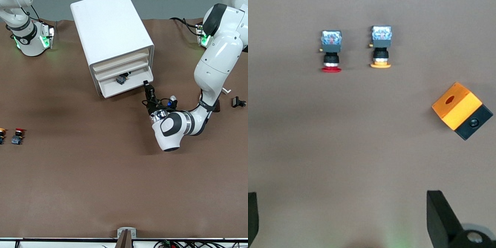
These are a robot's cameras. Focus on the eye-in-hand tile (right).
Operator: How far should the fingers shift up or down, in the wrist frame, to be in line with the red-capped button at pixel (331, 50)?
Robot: up: 9.2 centimeters
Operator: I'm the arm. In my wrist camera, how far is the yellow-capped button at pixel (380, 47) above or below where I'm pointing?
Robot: up: 9.7 centimeters
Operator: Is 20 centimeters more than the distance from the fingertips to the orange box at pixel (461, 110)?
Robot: nope
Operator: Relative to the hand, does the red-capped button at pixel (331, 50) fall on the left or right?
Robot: left
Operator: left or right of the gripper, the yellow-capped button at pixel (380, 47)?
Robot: right
